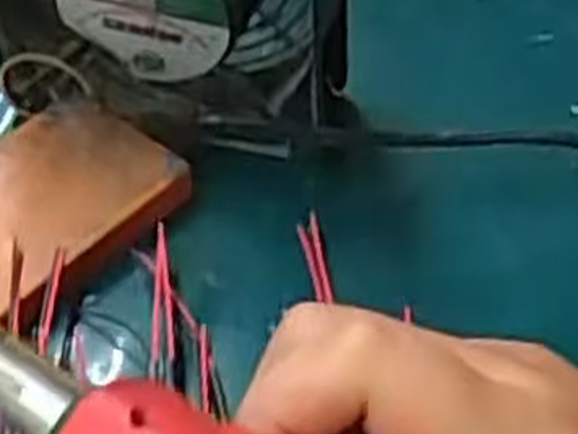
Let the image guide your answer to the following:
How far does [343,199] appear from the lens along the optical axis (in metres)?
0.43

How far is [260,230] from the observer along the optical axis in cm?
43.0

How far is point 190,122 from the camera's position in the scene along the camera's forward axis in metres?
0.43

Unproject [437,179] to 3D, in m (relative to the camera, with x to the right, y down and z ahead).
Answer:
(0.050, -0.013, 0.434)

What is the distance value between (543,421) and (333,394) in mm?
42

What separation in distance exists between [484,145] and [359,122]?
0.04 metres

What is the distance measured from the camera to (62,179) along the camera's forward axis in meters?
0.42

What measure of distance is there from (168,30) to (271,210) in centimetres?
7.2

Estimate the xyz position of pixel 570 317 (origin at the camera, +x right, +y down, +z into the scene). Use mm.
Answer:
(86, 31, 403)

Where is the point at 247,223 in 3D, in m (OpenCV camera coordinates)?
(-0.014, 0.002, 0.433)

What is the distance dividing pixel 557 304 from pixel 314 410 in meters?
0.17

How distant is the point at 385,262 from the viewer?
0.42m

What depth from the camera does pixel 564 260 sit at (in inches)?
16.50

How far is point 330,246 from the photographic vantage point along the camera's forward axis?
0.43m

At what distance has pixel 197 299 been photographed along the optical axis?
0.41 m

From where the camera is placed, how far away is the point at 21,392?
0.22 meters
